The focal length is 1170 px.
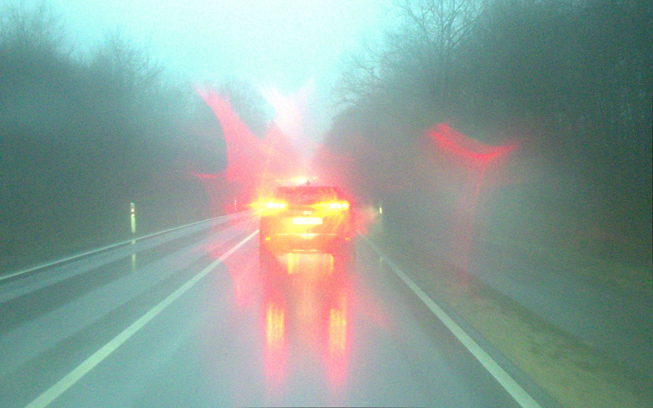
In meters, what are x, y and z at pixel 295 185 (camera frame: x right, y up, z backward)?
(-0.49, 0.25, -19.99)

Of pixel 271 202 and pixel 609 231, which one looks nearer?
pixel 271 202

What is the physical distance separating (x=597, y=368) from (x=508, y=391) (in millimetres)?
1400

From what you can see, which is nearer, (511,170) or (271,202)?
(271,202)

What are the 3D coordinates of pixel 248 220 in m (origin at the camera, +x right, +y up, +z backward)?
(-1.29, -0.35, -19.92)

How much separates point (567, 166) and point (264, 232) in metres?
26.5

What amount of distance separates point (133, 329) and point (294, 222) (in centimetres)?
863

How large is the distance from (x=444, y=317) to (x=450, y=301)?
1717 millimetres

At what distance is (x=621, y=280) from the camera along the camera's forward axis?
19581mm

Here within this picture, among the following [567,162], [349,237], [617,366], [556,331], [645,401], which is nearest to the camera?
[645,401]

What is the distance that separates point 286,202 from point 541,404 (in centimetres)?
1218

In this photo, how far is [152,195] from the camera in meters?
38.4

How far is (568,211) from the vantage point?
4188 cm

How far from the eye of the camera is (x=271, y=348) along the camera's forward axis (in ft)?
64.4

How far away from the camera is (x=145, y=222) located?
126 feet

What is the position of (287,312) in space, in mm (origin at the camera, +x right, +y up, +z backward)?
(-626, -1914, -19836)

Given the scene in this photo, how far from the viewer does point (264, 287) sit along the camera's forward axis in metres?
19.9

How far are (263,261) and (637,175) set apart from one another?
610 inches

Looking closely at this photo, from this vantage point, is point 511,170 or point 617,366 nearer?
point 617,366

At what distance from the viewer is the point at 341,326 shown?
19.9m

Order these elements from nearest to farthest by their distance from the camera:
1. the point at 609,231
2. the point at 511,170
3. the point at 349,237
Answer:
the point at 349,237 → the point at 609,231 → the point at 511,170

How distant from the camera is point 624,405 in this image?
8.30 meters

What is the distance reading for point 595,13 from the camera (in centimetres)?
3269
